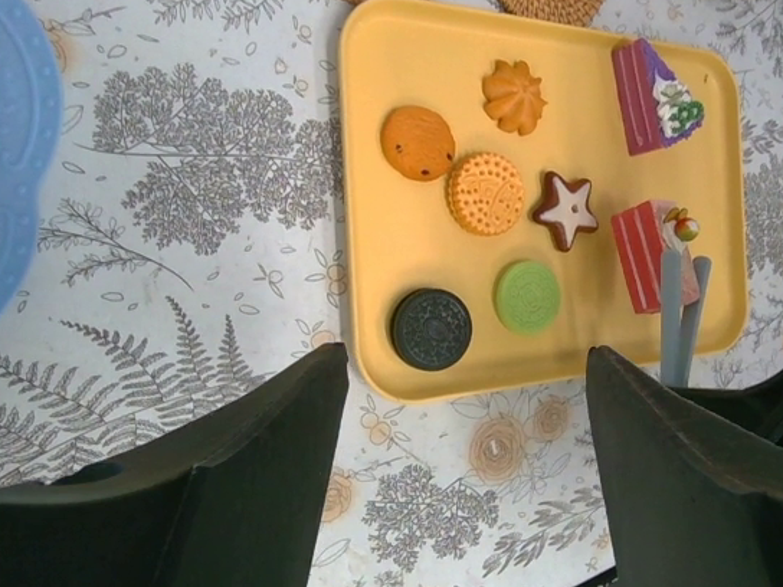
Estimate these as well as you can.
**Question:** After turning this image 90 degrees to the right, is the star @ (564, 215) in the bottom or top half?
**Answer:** Bottom.

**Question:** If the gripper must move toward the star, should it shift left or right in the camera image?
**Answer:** Right.

